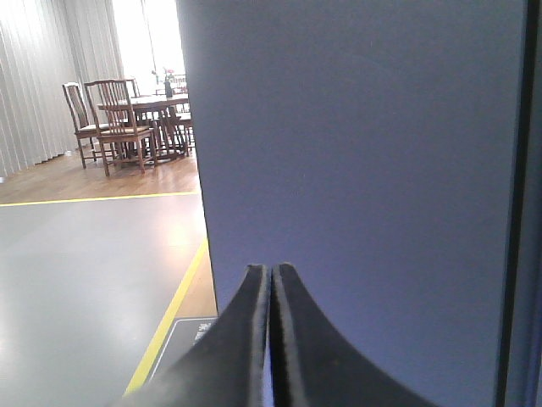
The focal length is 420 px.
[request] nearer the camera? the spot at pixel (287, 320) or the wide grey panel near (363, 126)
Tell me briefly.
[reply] Should be the spot at pixel (287, 320).
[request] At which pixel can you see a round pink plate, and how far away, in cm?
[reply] I don't see any round pink plate in this image.
